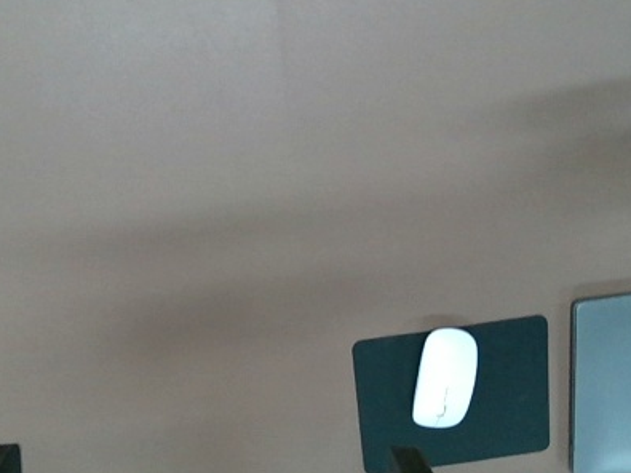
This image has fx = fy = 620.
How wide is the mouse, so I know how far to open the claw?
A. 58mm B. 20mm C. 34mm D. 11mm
A.
